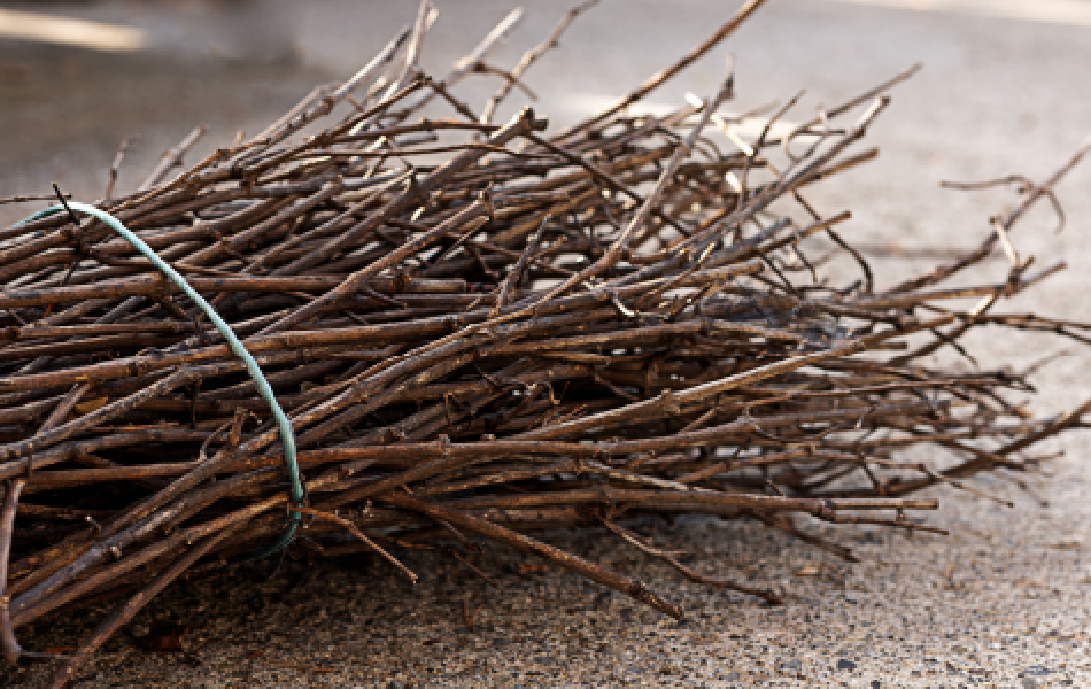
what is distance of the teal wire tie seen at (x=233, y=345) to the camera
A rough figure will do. 70 centimeters from the camera.
